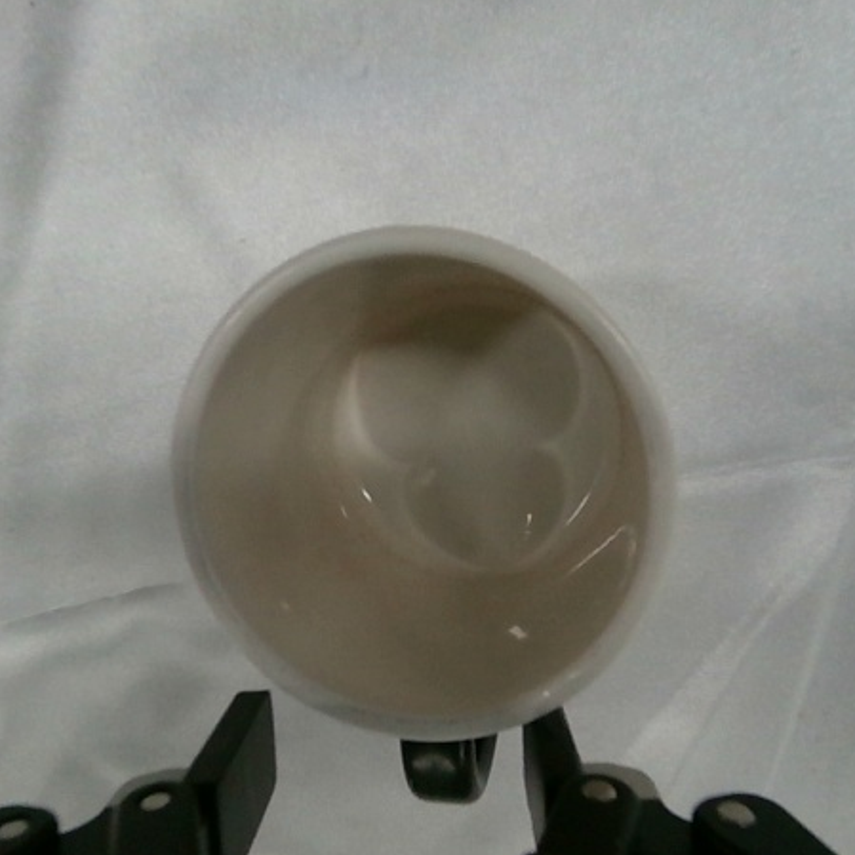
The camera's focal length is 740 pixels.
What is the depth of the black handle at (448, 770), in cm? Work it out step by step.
Physical span ~ 1.8 cm
Endpoints: (406, 774), (489, 768)
Span in the image = sqrt((489 - 406)**2 + (774 - 768)**2) = 83 px
Distance from the camera = focal length * physical span / span in the image = 740 * 1.8 / 83 = 16.0 cm
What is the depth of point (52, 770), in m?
0.259
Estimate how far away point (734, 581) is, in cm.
20.9
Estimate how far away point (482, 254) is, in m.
0.198
